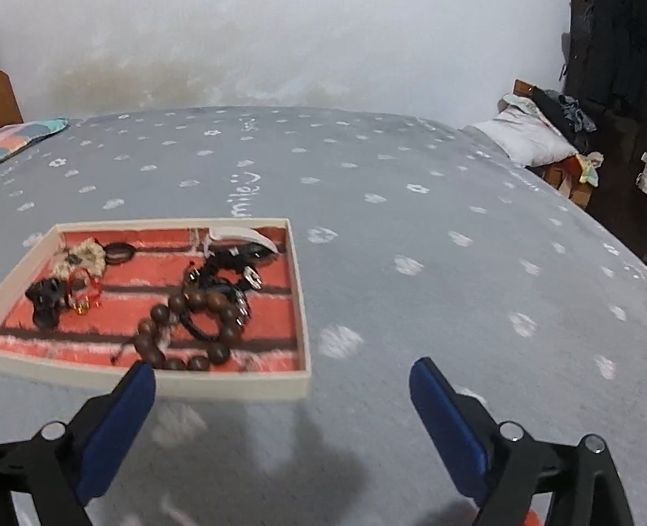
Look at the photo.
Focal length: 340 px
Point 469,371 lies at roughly 27.4cm from the camera.
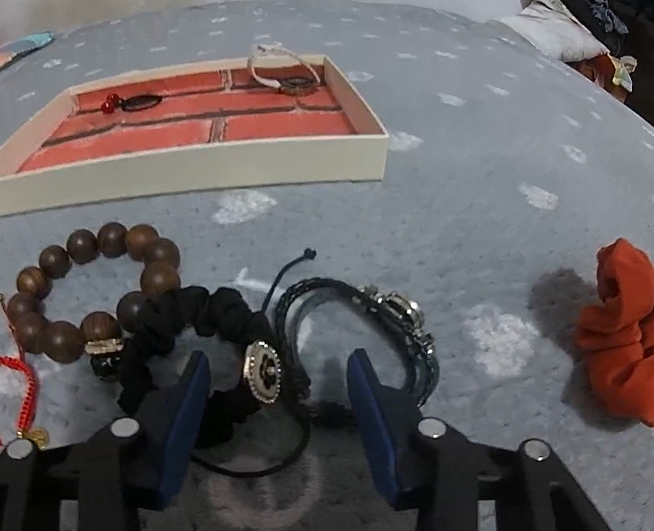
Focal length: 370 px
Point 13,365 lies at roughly 11.5cm from the camera.
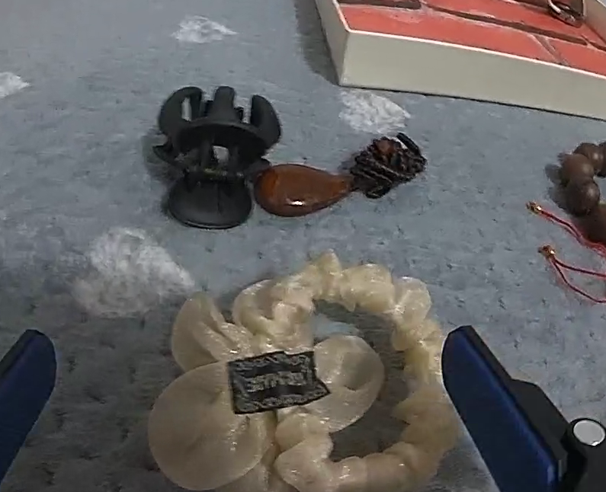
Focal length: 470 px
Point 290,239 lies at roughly 17.5cm from the camera.
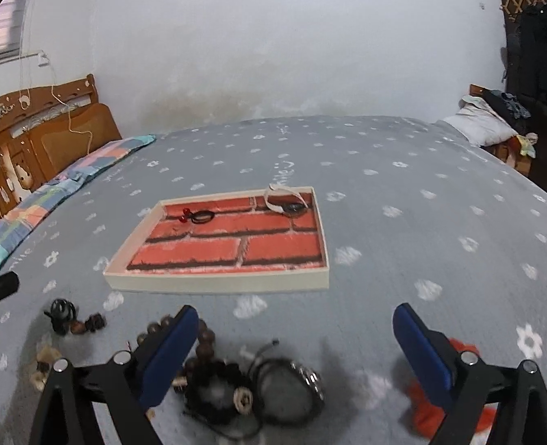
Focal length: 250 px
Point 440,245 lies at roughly 32.8cm from the camera.
